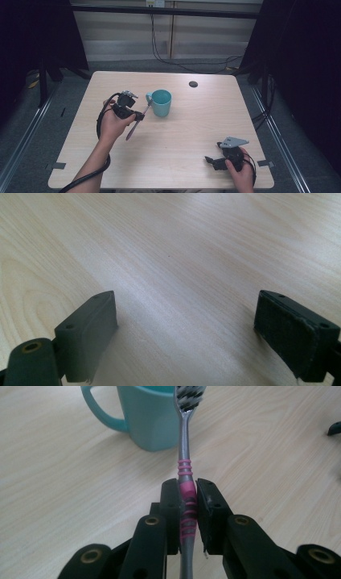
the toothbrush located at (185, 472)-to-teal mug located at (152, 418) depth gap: 2 inches
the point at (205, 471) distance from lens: 9 inches
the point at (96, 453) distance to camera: 9 inches
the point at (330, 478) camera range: 10 inches
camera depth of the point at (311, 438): 11 inches
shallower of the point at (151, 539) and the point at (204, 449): The point at (151, 539)
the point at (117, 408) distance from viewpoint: 10 inches
